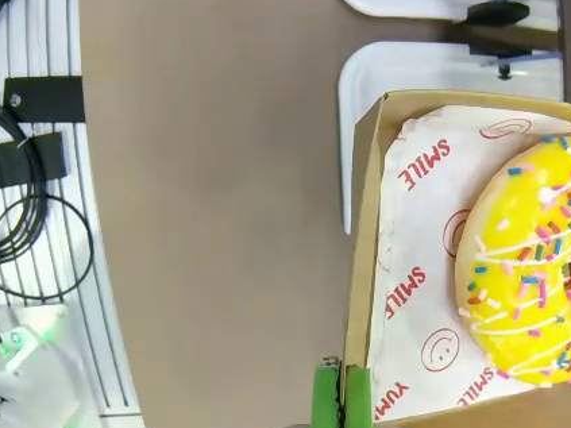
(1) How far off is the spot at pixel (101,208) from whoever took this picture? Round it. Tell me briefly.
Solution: The depth of the spot at pixel (101,208) is 46 cm.
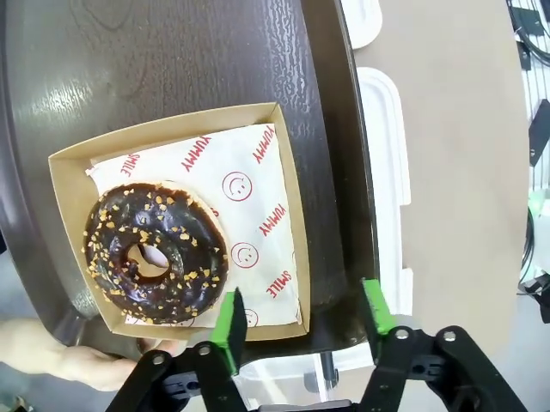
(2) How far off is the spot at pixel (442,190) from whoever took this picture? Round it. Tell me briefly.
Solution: The depth of the spot at pixel (442,190) is 40 cm.
